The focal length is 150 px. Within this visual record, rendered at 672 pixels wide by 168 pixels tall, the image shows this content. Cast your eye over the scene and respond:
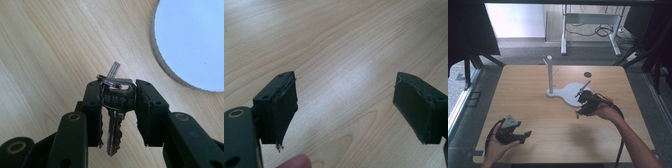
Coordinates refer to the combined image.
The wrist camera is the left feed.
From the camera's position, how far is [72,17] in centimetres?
21.2

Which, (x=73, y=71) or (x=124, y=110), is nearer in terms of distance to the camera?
(x=124, y=110)

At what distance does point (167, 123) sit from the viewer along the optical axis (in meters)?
0.073

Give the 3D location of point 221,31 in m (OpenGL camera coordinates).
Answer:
(0.149, 0.071, -0.213)

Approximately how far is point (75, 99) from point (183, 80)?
0.146 metres

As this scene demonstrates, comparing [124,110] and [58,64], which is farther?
[58,64]

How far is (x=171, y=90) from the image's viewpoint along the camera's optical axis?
0.214 m

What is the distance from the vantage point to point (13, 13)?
0.208 m

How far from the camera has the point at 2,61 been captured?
204 millimetres

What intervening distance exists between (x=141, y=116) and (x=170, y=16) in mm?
173

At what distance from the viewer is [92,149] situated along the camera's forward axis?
0.205 meters

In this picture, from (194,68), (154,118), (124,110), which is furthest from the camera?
(194,68)

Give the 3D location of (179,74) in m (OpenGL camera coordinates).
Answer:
(0.087, 0.012, -0.201)

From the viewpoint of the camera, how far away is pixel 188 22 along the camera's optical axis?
21.0 centimetres

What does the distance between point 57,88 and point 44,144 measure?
0.152 meters

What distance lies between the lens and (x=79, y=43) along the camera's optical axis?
210mm

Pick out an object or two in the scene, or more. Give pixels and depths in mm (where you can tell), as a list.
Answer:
- split ring (109, 82)
- silver key (116, 105): 99 mm
